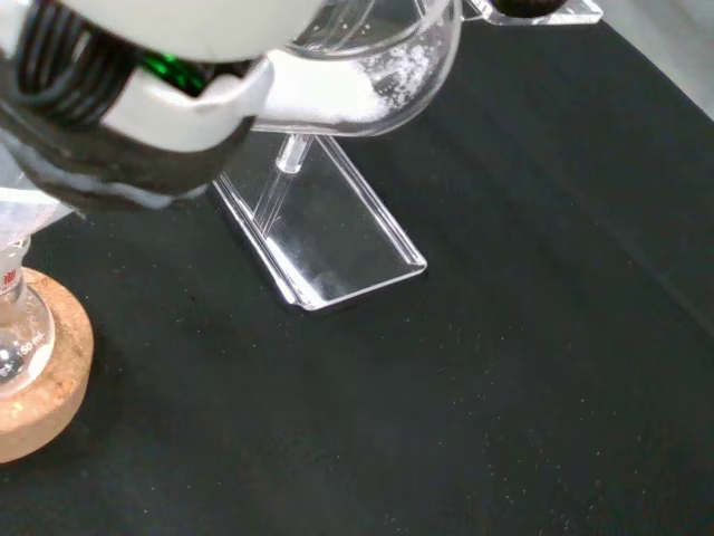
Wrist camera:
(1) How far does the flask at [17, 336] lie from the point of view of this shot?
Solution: Close to 25.1 cm.
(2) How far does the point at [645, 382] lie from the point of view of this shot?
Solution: Close to 43.9 cm.
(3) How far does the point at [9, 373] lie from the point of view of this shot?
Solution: Close to 25.2 cm.
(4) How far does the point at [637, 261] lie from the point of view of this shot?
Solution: Close to 51.7 cm.
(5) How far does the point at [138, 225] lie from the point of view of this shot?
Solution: Close to 35.8 cm.
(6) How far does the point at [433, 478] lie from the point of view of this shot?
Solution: Close to 33.5 cm.
